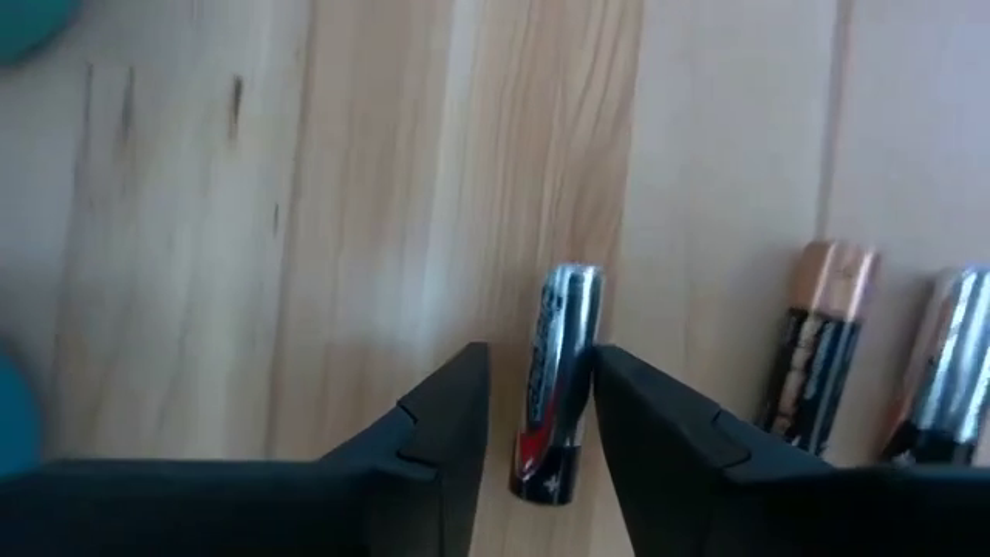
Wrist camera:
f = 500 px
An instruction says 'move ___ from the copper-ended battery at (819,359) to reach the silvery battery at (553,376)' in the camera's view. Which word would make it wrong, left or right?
right
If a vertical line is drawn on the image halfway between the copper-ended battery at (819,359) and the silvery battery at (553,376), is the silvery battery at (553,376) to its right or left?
left
